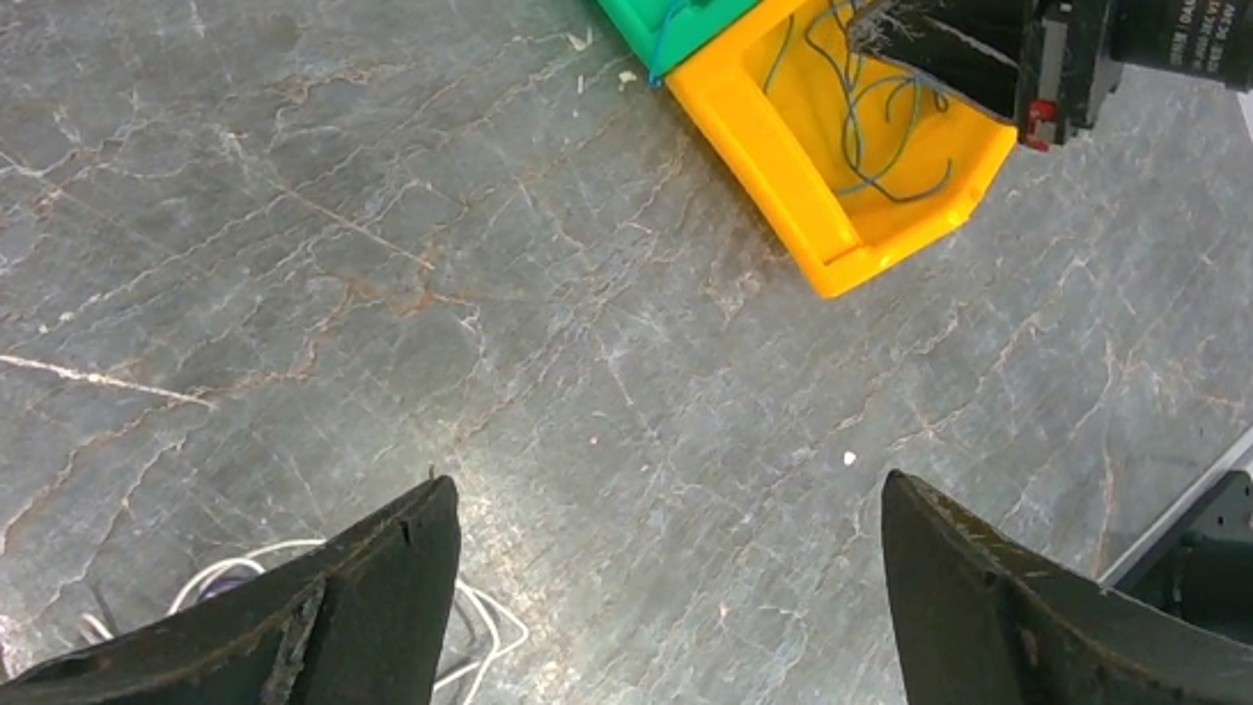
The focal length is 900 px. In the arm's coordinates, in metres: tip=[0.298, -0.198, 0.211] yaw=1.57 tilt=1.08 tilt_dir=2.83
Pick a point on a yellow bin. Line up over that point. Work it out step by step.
Yellow bin: pixel (866, 187)
Going straight down, the gripper lands at: (391, 496)
Gap right in the picture ≈ 0.213 m
Gap up in the picture ≈ 0.146 m
Picture right, in the arm's axes = (cos(yaw), sin(yaw)) = (cos(1.57), sin(1.57)) = (0.001, 1.000)
Picture up, in the arm's axes = (-sin(yaw), cos(yaw)) = (-1.000, 0.001)
Move = gap right * picture right + gap up * picture up = 0.213 * (0.001, 1.000) + 0.146 * (-1.000, 0.001) = (-0.146, 0.213) m
New position = tip + move = (0.298, -0.198) + (-0.146, 0.213) = (0.152, 0.015) m
Length of the move = sqrt((-0.146)^2 + 0.213^2) = 0.258 m
Lined up before the move (within 0.02 m)? 0.258 >= 0.02, so no
